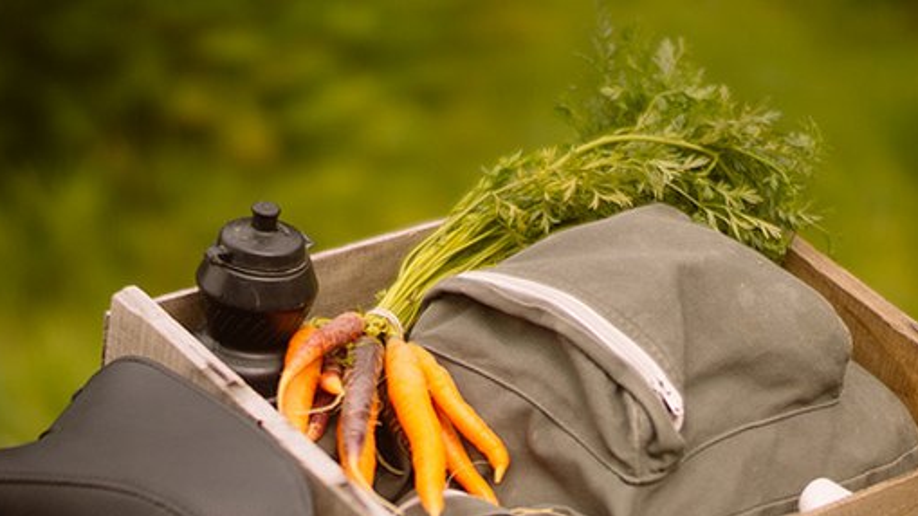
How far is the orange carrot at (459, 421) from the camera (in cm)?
202.3
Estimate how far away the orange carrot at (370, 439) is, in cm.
199.9
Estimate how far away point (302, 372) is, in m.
2.041
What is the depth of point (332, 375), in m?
2.086
